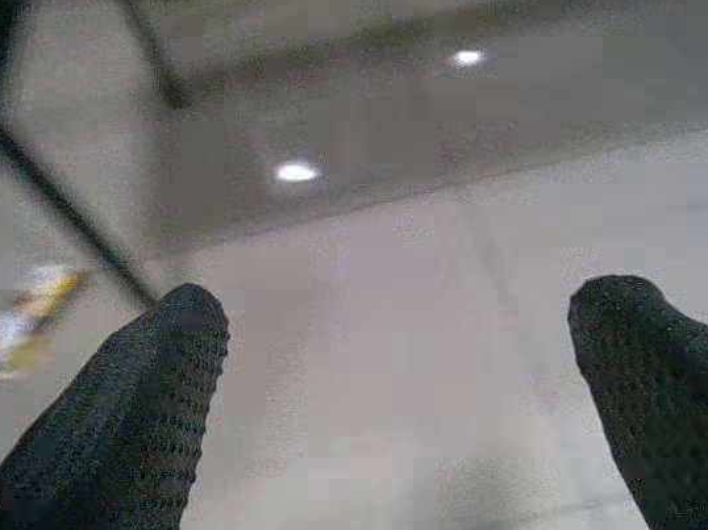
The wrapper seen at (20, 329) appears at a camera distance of ninety-three centimetres.
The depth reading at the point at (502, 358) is seventy-nine centimetres.
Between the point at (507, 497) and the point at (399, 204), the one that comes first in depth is the point at (507, 497).
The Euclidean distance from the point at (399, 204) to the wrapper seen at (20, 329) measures seventy centimetres.
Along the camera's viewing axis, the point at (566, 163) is ninety-four centimetres out.
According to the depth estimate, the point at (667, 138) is ninety-three centimetres from the camera.
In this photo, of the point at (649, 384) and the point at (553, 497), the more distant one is the point at (553, 497).
